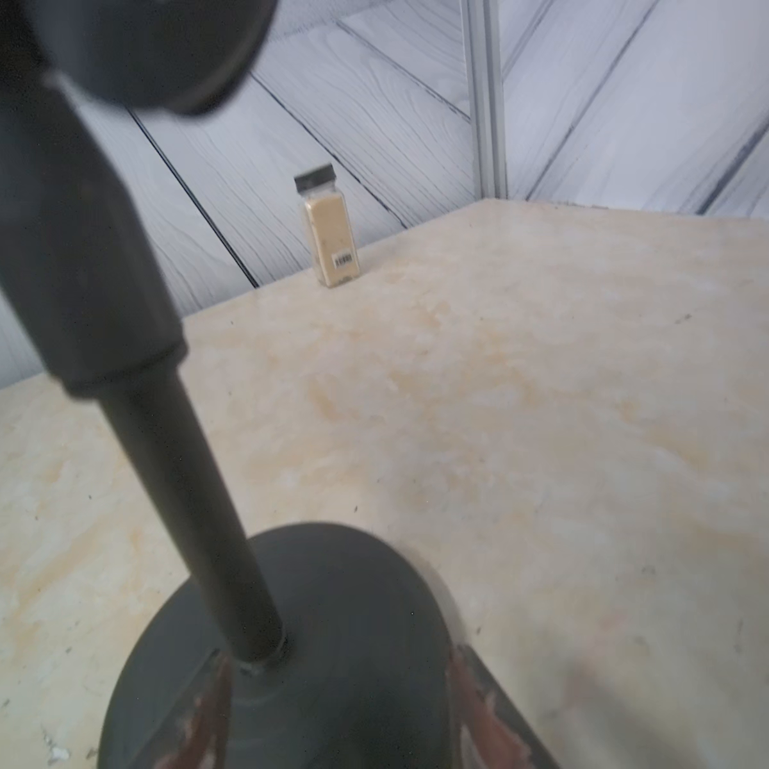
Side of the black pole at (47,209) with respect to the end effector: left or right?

left

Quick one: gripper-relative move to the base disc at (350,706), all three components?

right 2 millimetres; down 36 millimetres; forward 11 millimetres

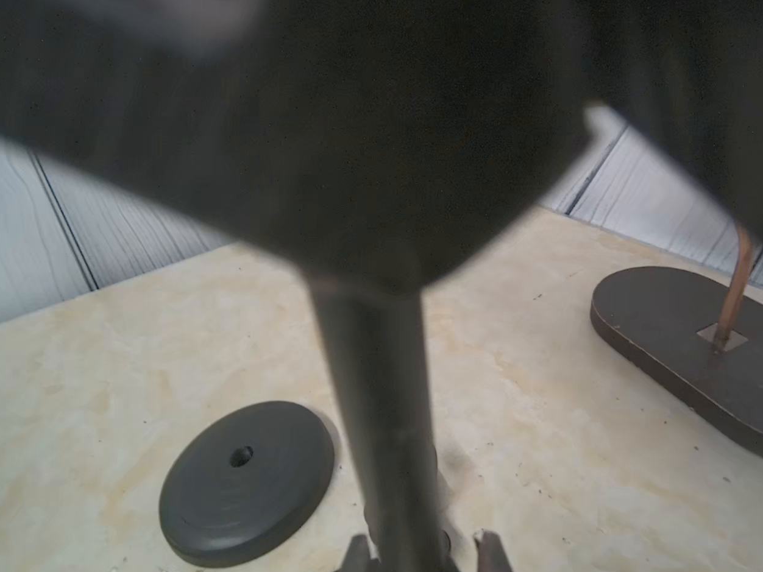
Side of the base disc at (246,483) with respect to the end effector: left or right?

left

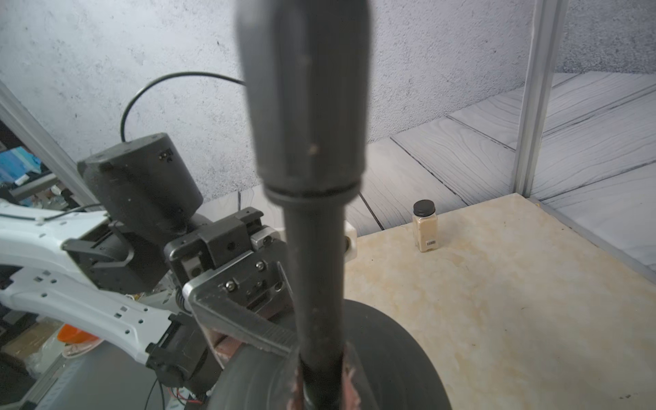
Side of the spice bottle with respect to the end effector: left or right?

right

